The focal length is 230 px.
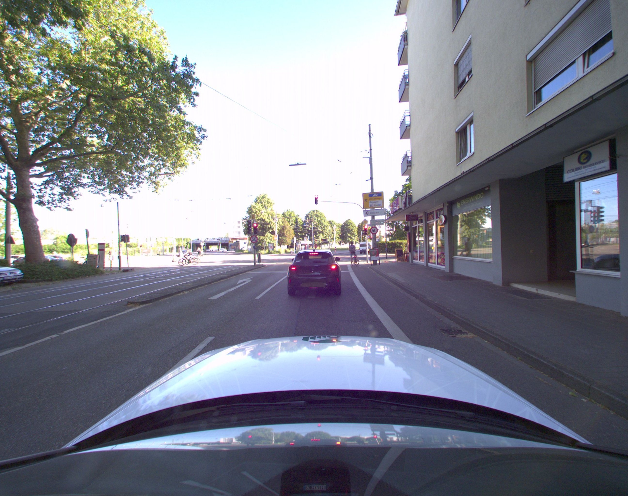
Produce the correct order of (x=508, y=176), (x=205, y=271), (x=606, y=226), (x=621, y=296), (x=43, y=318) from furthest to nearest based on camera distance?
1. (x=205, y=271)
2. (x=508, y=176)
3. (x=43, y=318)
4. (x=606, y=226)
5. (x=621, y=296)

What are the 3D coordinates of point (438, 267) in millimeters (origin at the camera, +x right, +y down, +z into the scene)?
(6169, 1047, 12067)

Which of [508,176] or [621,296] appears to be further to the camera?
[508,176]

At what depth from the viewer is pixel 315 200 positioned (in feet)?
68.2

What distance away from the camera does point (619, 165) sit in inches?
156

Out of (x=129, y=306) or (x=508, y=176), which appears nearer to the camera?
(x=129, y=306)

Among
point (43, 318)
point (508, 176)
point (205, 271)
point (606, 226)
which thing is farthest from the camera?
point (205, 271)

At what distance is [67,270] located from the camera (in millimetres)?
14204

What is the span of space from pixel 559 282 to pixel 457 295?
9.94 ft

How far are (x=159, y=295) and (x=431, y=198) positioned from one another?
10.5 meters

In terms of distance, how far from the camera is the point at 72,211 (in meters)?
18.3

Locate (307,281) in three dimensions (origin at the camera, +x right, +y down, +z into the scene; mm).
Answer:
(-326, 1014, 7018)

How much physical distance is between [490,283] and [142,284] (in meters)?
13.3

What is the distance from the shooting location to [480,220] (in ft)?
30.2

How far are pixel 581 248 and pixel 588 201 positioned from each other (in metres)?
0.96

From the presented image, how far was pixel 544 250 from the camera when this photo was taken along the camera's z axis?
6930 mm

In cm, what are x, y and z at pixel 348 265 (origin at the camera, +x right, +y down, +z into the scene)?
(229, 144, 1809)

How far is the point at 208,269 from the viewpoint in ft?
57.5

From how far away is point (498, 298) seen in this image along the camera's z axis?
560 centimetres

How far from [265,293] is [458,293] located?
5702mm

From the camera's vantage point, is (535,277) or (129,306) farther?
(535,277)

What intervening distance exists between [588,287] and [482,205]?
4101 mm

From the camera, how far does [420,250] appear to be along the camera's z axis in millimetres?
14926
